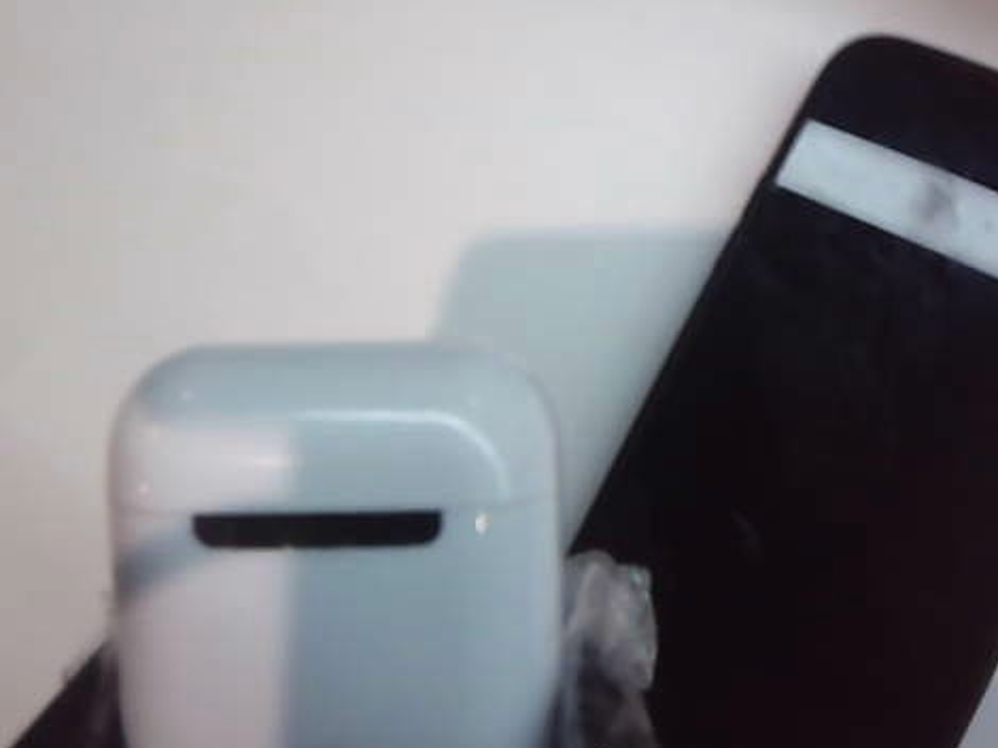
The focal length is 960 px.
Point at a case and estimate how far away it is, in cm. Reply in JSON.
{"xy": [336, 572], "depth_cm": 8.7}
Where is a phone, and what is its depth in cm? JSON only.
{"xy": [871, 455], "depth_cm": 19.7}
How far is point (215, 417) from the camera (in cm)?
9.2
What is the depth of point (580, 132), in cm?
24.2
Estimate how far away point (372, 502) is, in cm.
8.9
